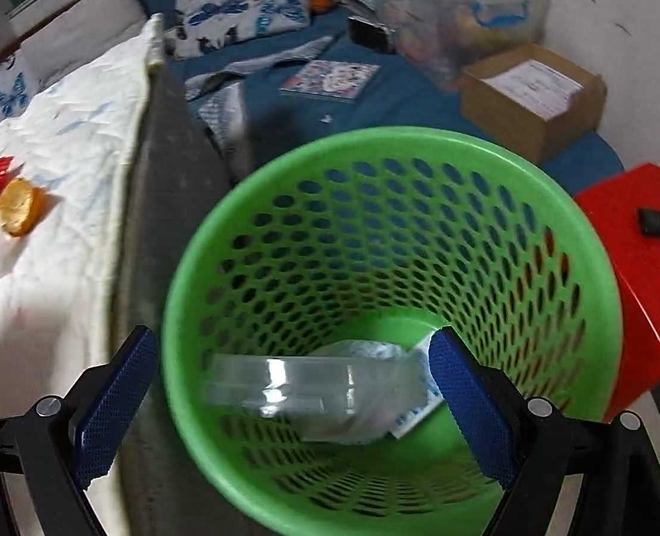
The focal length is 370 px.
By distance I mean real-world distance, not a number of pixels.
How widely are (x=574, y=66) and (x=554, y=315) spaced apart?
0.684m

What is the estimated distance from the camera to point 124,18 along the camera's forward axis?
1050mm

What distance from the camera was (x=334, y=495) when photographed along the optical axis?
0.597 ft

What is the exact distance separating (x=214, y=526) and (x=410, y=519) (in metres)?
0.107

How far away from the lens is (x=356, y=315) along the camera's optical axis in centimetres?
42.6

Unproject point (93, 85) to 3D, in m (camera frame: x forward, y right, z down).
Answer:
(0.377, -0.323, -0.246)

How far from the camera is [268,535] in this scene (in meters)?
0.244

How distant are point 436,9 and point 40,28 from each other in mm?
2062

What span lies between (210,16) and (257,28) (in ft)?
0.751

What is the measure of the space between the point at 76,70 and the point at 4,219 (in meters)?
0.373

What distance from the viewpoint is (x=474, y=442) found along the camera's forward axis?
0.268ft

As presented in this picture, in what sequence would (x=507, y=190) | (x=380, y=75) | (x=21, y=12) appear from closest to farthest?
1. (x=507, y=190)
2. (x=380, y=75)
3. (x=21, y=12)

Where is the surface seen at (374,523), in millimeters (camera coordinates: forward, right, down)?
(132, 22, 114)

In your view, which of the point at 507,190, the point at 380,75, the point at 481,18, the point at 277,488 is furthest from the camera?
the point at 380,75

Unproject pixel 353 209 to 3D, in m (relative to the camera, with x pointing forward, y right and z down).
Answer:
(0.309, 0.020, -0.050)

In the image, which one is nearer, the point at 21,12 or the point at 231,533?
the point at 231,533

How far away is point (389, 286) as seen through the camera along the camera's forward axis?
39.5 centimetres

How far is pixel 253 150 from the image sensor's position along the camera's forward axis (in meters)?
0.737

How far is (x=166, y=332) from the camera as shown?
0.198 meters

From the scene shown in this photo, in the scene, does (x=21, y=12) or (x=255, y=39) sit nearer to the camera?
(x=255, y=39)

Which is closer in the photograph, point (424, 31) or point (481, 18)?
point (481, 18)

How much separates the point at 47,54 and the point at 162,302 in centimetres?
165.4

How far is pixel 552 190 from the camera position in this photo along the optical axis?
0.202 m
